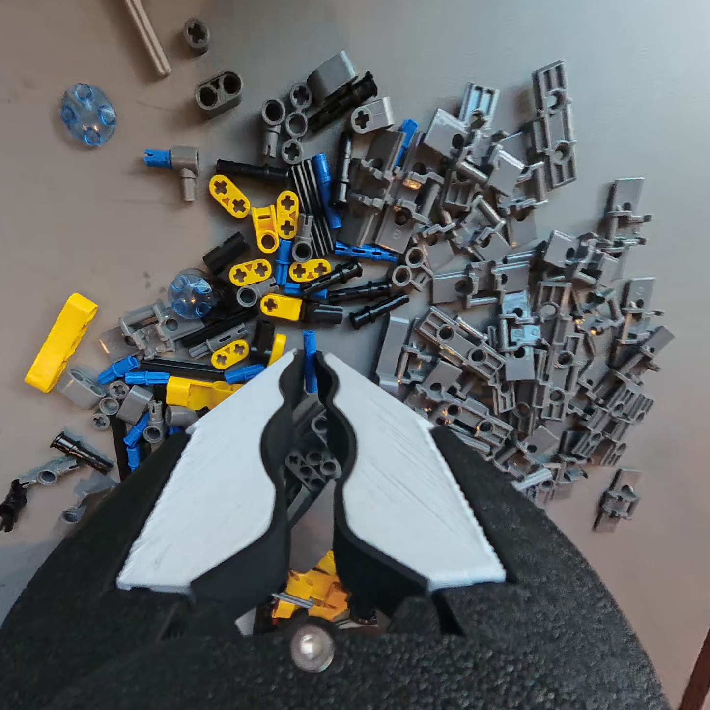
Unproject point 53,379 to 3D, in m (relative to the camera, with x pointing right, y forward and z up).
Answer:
(-0.111, 0.134, -0.010)

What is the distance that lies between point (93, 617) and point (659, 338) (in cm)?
21.9

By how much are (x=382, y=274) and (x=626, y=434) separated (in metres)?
0.139

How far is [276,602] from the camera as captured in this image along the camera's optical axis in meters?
0.181

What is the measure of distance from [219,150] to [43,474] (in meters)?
0.141

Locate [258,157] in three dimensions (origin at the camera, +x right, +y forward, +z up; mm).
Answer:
(-34, 141, 66)

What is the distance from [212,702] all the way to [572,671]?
0.154 ft

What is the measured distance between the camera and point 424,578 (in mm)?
62

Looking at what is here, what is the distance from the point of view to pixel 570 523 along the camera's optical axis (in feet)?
0.711

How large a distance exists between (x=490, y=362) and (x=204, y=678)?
0.488ft

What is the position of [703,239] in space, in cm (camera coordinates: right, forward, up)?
(14.4, 18.9, 4.6)

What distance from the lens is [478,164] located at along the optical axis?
14.8 centimetres

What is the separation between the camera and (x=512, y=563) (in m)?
0.067

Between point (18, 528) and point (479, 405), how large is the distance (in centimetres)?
20.6

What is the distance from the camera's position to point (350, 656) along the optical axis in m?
0.047

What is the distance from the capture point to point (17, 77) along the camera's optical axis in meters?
0.119

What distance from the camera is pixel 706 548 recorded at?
24.4cm

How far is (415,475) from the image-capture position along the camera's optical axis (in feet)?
0.274
